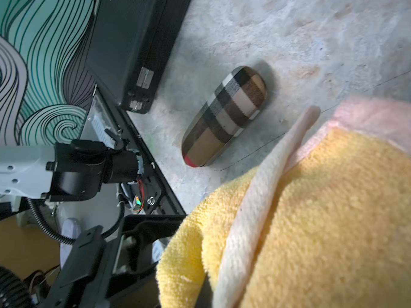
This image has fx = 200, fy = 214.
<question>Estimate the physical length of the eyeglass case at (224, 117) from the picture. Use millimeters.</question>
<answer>Maybe 162 mm.</answer>
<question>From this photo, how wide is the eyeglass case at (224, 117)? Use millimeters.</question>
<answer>It's about 64 mm across.</answer>
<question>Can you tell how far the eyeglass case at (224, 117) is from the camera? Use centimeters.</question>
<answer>I'd estimate 27.4 cm.</answer>
